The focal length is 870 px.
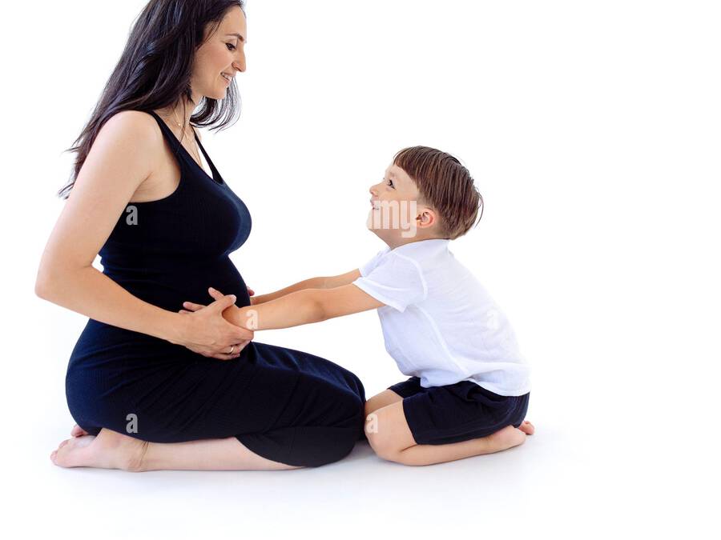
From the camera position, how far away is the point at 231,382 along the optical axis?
7.71 feet

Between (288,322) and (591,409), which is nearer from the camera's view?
(288,322)

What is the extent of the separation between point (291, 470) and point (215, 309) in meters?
0.51

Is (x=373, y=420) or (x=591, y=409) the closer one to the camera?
(x=373, y=420)

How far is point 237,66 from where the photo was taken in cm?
246

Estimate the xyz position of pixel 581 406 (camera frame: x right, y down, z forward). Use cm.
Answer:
(75, 46, 293)

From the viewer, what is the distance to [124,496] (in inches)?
87.8

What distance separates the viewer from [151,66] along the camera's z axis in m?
2.33

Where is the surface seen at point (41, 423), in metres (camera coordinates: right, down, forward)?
(-1.01, 0.49, 2.77)

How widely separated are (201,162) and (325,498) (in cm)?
100

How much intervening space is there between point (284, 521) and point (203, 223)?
0.79 m

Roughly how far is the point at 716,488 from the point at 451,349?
0.78 m

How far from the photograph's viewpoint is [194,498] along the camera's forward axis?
2219 millimetres

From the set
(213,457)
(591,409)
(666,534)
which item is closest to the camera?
(666,534)

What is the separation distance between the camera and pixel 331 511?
84.3 inches

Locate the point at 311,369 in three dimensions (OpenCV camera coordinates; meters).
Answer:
(-0.15, 0.30, 2.66)

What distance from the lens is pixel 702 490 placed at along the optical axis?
227 centimetres

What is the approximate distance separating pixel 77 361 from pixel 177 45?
0.91 meters

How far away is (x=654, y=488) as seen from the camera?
7.50 feet

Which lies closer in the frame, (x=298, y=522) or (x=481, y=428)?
(x=298, y=522)

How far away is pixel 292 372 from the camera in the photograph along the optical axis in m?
2.44

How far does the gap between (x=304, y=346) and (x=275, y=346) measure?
835 millimetres

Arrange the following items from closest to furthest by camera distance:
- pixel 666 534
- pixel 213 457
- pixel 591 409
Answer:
pixel 666 534 < pixel 213 457 < pixel 591 409
